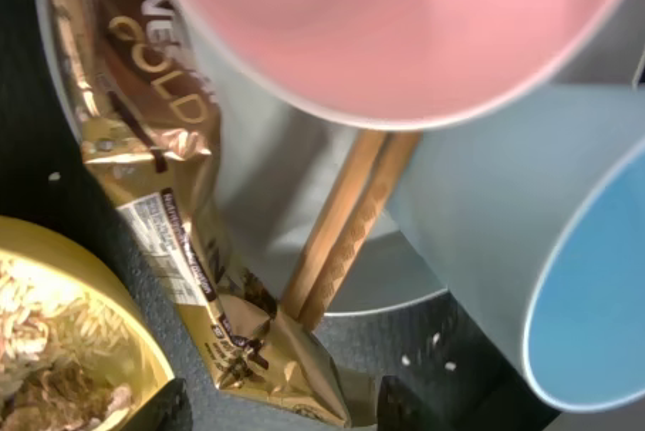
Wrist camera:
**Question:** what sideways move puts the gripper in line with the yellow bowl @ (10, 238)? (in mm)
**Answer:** From here, 75 mm to the left.

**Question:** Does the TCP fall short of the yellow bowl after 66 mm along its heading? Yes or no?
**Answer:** No

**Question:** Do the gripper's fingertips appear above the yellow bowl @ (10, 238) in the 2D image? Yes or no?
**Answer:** No.

